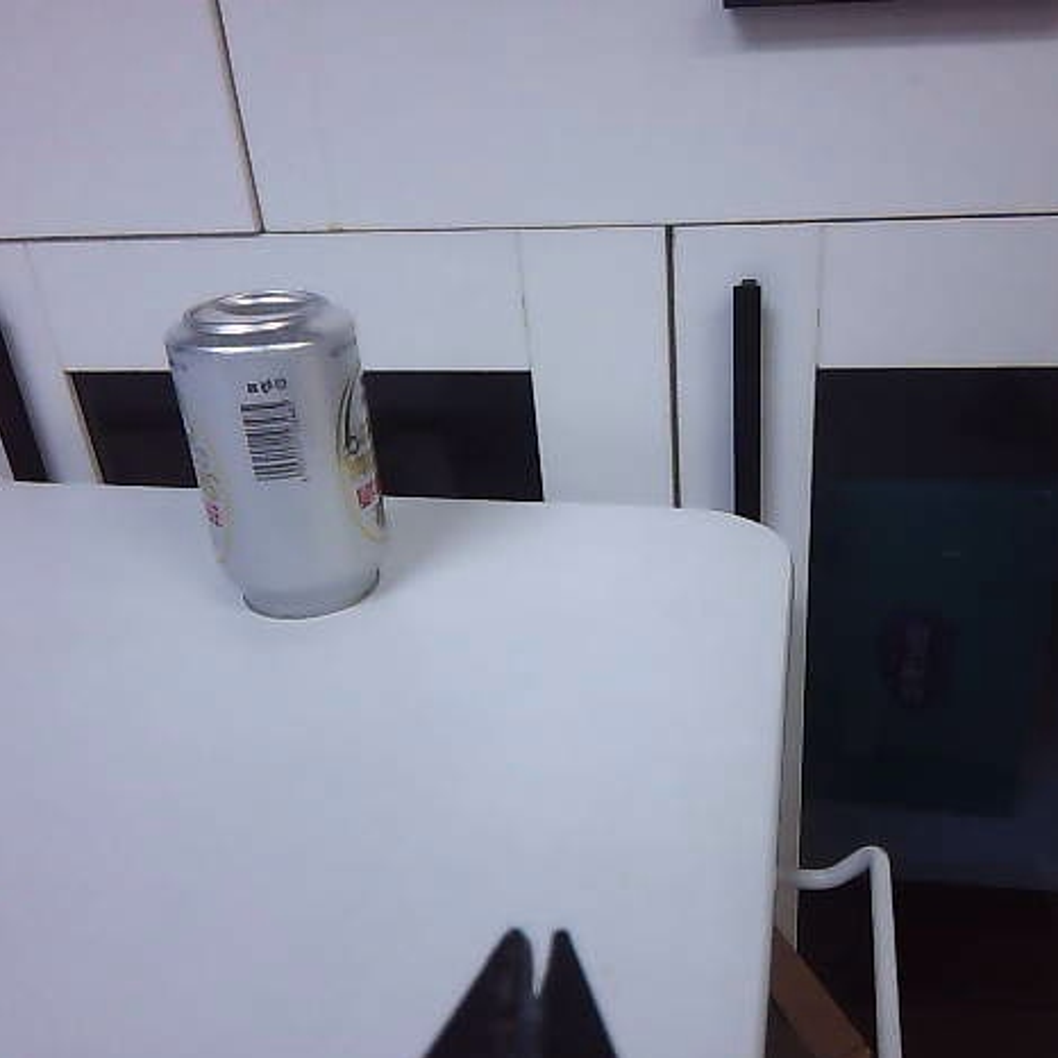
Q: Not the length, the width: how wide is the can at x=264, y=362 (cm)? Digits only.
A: 6.4
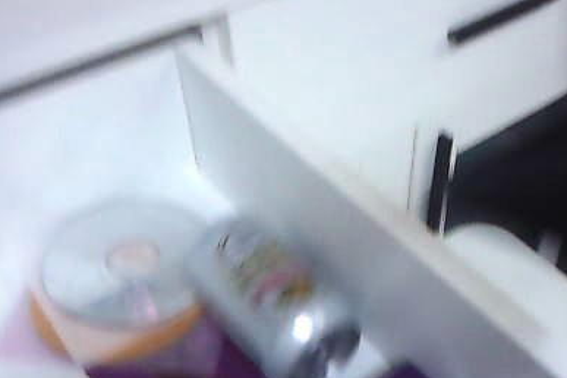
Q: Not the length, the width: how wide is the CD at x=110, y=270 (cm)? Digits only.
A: 9.9
